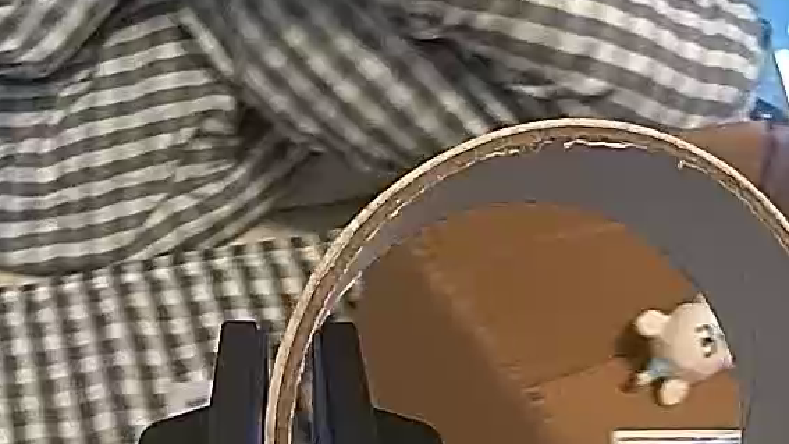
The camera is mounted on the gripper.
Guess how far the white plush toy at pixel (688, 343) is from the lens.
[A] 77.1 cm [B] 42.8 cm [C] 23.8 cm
B
